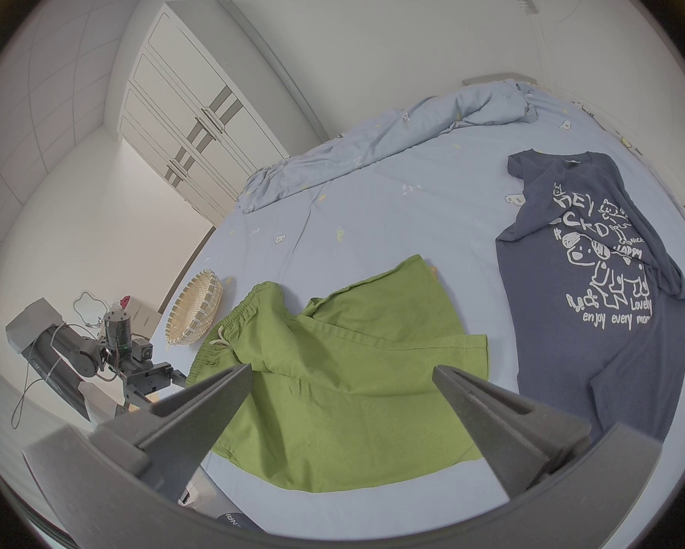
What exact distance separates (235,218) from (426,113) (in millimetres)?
1105

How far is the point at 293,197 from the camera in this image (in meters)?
0.758

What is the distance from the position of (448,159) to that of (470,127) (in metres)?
0.224

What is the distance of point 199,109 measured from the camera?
0.940 metres

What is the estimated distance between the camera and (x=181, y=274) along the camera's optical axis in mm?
2808

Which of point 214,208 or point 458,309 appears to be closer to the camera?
point 458,309

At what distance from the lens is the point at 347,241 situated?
0.424 metres

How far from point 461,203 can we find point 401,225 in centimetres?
12.4

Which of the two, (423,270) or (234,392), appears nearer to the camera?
(234,392)

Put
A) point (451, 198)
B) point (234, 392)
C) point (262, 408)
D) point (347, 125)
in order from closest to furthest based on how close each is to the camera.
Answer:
point (234, 392), point (262, 408), point (451, 198), point (347, 125)

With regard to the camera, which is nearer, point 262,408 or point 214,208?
point 262,408

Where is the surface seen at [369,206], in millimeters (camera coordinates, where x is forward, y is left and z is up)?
(462, -66, 163)

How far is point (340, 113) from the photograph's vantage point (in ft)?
4.264

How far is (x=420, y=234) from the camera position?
1.110ft

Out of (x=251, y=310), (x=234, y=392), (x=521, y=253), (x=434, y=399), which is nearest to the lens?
(x=234, y=392)

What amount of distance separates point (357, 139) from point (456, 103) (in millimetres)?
376

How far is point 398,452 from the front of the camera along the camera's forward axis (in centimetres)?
17.0

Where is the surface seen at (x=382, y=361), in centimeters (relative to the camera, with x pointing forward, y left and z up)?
(23.8, -5.1, -11.0)

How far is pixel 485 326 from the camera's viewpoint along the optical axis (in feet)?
0.678

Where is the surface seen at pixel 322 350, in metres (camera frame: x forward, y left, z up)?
(0.285, 0.029, -0.114)

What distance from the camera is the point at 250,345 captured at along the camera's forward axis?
0.324 metres

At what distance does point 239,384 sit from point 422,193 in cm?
45.2

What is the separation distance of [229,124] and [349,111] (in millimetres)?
895
